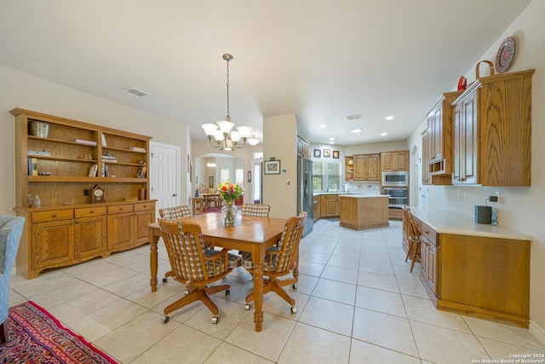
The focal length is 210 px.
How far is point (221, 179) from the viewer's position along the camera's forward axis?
12.1 metres

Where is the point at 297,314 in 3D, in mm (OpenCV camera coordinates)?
(242, 1277, 1990)

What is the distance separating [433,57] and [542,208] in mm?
1920

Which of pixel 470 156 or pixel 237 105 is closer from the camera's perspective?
pixel 470 156

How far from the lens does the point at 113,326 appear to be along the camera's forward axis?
5.99ft

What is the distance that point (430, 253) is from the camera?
2.27 meters

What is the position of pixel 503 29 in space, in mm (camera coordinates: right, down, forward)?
(2286, -1507, 2047)

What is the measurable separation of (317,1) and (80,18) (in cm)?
218

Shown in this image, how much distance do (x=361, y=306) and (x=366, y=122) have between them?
14.1ft

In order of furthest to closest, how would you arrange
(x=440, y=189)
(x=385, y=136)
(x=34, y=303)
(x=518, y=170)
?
1. (x=385, y=136)
2. (x=440, y=189)
3. (x=34, y=303)
4. (x=518, y=170)

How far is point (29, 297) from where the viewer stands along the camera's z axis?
7.43 feet

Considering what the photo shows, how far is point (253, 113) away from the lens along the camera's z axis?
15.2 feet

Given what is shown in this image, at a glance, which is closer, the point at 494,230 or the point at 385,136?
the point at 494,230

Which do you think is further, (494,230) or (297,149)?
(297,149)

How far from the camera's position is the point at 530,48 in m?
1.78

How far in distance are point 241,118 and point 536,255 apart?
16.2 ft

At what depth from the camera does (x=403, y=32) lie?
2.08 metres

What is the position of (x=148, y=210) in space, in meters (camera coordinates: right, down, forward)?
(-2.47, 0.58, 4.13)

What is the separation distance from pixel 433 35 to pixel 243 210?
3.15 meters

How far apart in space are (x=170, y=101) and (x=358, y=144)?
6566 mm

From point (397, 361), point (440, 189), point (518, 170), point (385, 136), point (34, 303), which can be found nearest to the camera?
point (397, 361)

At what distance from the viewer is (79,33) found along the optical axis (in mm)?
2141

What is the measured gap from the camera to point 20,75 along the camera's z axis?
2.92 metres
